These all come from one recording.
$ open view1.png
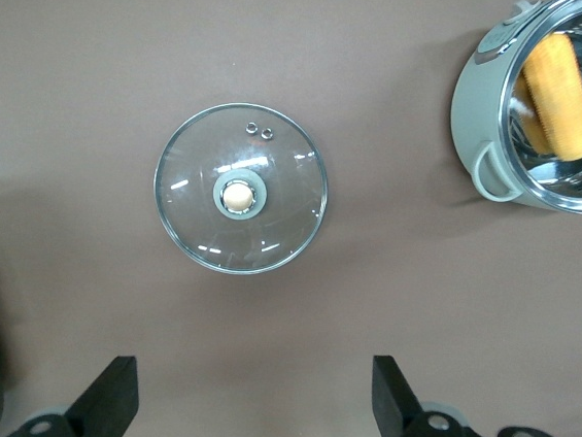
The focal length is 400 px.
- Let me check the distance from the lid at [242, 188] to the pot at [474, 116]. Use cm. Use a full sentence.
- From the lid at [242, 188] to the pot at [474, 116] it is 29.0 cm.
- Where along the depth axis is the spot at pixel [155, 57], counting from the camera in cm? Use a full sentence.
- From where the picture was taken, the spot at pixel [155, 57] is about 51.1 cm away.
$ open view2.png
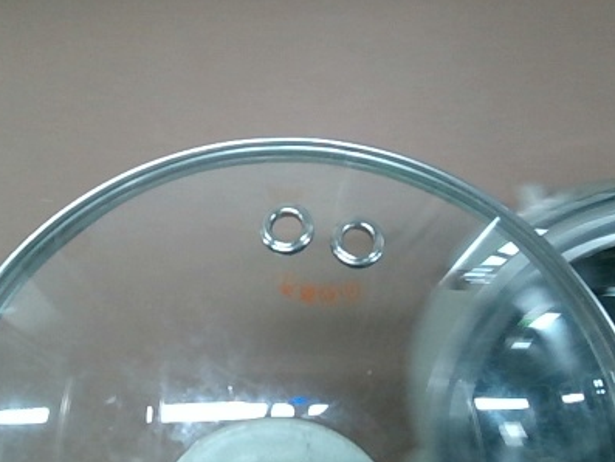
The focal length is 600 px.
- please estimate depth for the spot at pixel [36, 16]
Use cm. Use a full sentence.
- Seen from the camera, the spot at pixel [36, 16] lies at a depth of 45.4 cm.
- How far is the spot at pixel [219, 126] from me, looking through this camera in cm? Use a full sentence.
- The range from the camera to the spot at pixel [219, 126] is 43.9 cm.
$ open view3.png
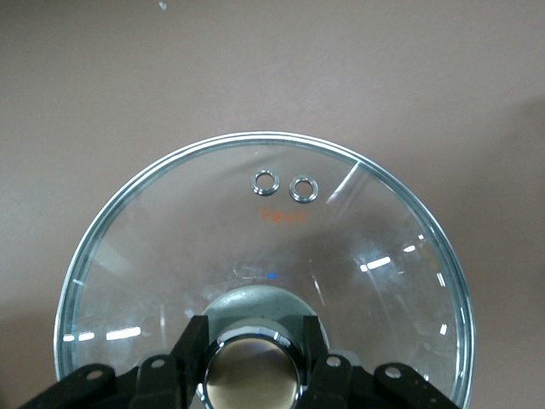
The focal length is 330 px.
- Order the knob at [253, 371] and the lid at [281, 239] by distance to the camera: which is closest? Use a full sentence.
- Of the lid at [281, 239] and the knob at [253, 371], the one nearer the lens is the knob.
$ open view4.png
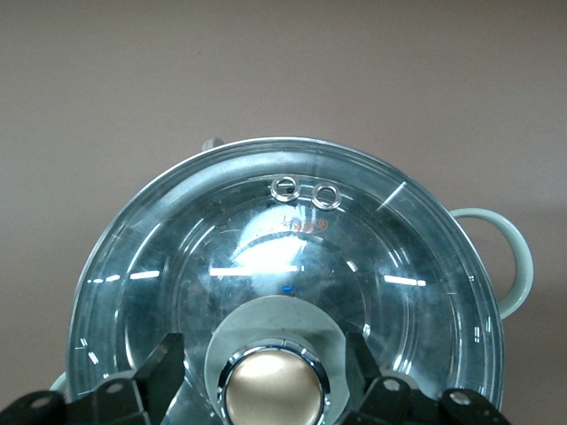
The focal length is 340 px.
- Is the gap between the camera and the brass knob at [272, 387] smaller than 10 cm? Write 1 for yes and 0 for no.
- 0
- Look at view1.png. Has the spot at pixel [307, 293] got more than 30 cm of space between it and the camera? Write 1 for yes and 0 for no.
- 1
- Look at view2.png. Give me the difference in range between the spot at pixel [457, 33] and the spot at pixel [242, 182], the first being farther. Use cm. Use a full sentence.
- The additional distance from the camera to the spot at pixel [457, 33], beyond the spot at pixel [242, 182], is 20.8 cm.
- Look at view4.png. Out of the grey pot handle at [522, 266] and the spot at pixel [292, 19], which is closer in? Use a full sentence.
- Depth-wise, of the grey pot handle at [522, 266] and the spot at pixel [292, 19], the nearer is the grey pot handle at [522, 266].
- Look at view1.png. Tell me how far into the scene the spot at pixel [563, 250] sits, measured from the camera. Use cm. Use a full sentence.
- The z-distance from the camera to the spot at pixel [563, 250] is 60.0 cm.
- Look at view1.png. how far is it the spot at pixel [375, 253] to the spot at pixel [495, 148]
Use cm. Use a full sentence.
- The distance separating the spot at pixel [375, 253] and the spot at pixel [495, 148] is roughly 21.6 cm.
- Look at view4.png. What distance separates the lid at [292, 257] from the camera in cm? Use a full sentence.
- The distance between the lens and the lid at [292, 257] is 21.9 cm.
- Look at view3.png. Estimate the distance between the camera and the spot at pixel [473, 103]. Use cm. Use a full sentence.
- The spot at pixel [473, 103] lies at roughly 29.6 cm from the camera.
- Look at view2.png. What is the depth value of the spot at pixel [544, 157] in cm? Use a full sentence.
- Along the camera's viewing axis, the spot at pixel [544, 157] is 41.4 cm out.
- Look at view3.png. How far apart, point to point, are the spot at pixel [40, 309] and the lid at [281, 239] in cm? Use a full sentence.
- distance from the spot at pixel [40, 309] to the lid at [281, 239] is roughly 30.1 cm
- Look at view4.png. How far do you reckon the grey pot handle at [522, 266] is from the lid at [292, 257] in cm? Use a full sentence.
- From the grey pot handle at [522, 266] to the lid at [292, 257] it is 14.0 cm.
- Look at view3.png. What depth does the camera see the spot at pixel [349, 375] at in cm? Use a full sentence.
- The spot at pixel [349, 375] appears at a camera distance of 10.8 cm.
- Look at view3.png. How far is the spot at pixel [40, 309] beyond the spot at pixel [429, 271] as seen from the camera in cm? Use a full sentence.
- The distance from the camera to the spot at pixel [40, 309] minus the distance to the spot at pixel [429, 271] comes out to 15.2 cm.
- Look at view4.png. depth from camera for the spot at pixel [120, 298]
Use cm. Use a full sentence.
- The picture puts the spot at pixel [120, 298] at a depth of 20.6 cm.
